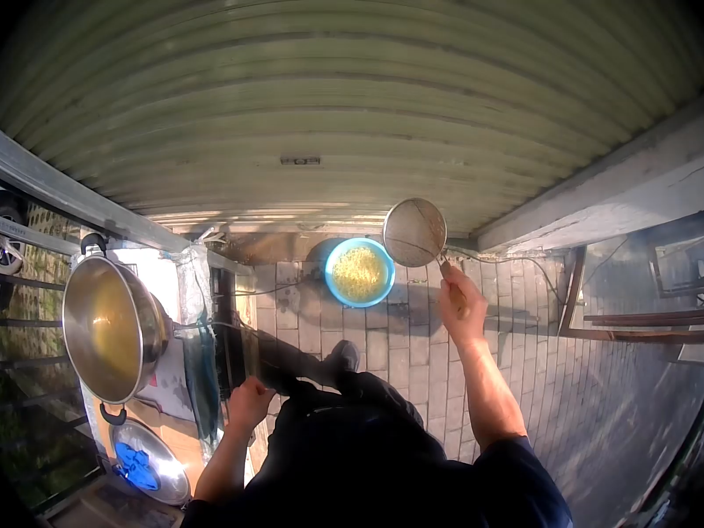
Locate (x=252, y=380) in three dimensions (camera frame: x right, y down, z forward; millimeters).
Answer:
(-219, 255, 528)

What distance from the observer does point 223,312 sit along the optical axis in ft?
3.374

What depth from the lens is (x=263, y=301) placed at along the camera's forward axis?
1413mm

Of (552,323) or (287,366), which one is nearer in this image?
(287,366)

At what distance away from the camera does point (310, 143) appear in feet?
2.191

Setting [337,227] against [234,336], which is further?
[337,227]

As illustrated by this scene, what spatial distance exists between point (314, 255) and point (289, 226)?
0.230 meters

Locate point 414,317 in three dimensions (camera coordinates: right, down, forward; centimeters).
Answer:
(35.6, 30.6, 149.8)

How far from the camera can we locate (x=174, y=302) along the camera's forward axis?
0.604 m

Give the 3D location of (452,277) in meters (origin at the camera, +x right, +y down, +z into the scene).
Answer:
(0.190, 0.025, 0.487)

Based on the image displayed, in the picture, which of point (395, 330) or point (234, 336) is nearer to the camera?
point (234, 336)

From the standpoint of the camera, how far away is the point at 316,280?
57.77 inches

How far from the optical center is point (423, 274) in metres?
1.505

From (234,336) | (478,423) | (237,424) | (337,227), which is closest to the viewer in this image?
(478,423)

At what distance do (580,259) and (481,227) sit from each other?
1.203 m

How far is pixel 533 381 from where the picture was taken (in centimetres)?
153.6

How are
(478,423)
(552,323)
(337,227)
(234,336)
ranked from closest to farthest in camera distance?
(478,423), (234,336), (337,227), (552,323)

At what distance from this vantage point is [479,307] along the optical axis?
1.405 ft

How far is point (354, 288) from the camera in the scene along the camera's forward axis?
1.422 meters

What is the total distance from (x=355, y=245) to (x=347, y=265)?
124 mm

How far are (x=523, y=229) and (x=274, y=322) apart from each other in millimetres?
1475

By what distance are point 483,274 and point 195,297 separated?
5.238 feet

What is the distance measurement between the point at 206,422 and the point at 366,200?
98.1cm
